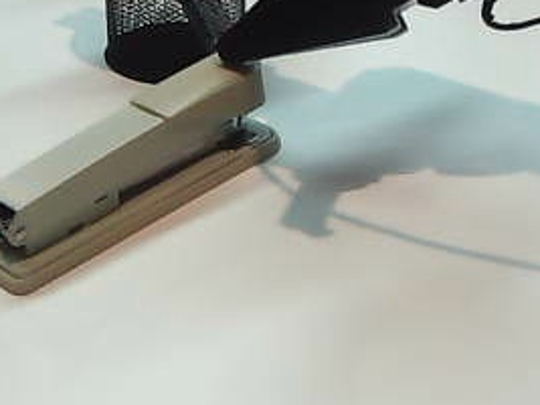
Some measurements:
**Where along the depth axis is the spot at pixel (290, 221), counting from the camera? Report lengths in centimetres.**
39.4 centimetres

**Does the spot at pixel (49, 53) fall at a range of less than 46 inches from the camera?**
yes

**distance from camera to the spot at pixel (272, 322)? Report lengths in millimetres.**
339 millimetres

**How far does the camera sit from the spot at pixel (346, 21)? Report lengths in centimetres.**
38.1 centimetres

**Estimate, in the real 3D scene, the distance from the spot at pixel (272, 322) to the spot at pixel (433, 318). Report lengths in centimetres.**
6.0 centimetres

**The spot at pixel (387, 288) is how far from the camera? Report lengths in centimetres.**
35.7 centimetres

